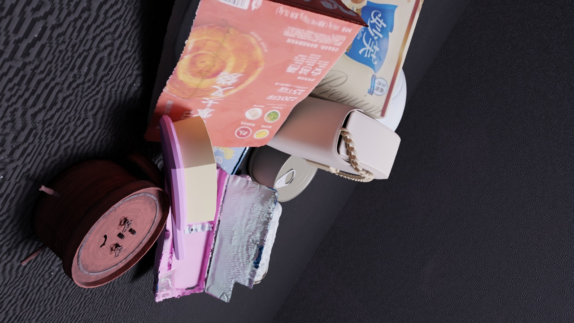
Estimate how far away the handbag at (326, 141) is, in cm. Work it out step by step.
Endpoints: (283, 122), (396, 156)
Actual size ≈ 17.4 cm
Size in pixels = √((396 - 283)² + (156 - 122)²) = 118 px
Focal length ≈ 410 px
Distance from the camera = focal length · actual size / size in pixels = 410 · 17.4 / 118 = 60.5 cm
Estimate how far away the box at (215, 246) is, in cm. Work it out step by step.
Endpoints: (221, 169), (221, 300)
Actual size ≈ 19.4 cm
Size in pixels = 300 - 169 = 131 px
Distance from the camera = focal length · actual size / size in pixels = 410 · 19.4 / 131 = 60.7 cm
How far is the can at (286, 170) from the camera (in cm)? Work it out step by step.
Endpoints: (251, 153), (305, 188)
Actual size ≈ 12.4 cm
Size in pixels = √((305 - 251)² + (188 - 153)²) = 64 px
Distance from the camera = focal length · actual size / size in pixels = 410 · 12.4 / 64 = 79.4 cm
